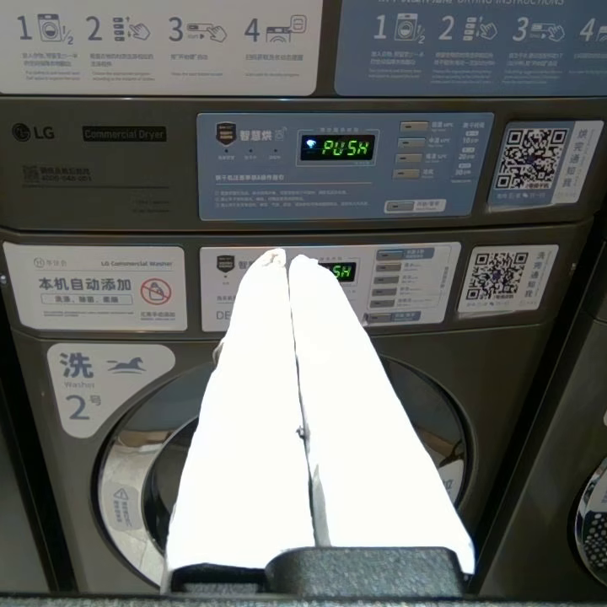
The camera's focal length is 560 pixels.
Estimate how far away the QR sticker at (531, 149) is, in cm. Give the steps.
True span ~ 6.1 cm
Edges: (531, 128), (531, 189)
Apparent span = 189 - 128 = 61 px
Distance = focal length * true span / apparent span = 560 * 6.1 / 61 = 56.0 cm
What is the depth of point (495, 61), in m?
0.496
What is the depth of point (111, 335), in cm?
62.9
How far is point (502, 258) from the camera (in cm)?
61.2
